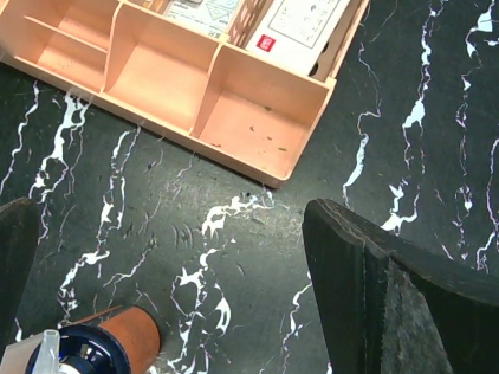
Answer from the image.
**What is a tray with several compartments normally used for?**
Sorting and storing small items

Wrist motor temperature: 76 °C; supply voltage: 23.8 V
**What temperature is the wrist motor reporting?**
The wrist motor is reporting 76 °C.

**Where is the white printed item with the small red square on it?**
It is in the light orange divided tray.

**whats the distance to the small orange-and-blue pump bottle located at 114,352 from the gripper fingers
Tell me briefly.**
Around 5 inches, I'd say.

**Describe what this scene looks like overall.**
A dark surface with white marble-like veins fills most of the view, with a light orange divided tray at the top holding some white printed items. Dark gripper fingers show at the left and right edges. At the bottom left is part of an orange and dark blue object with a whitish top.

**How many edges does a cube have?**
A cube has 12 edges.

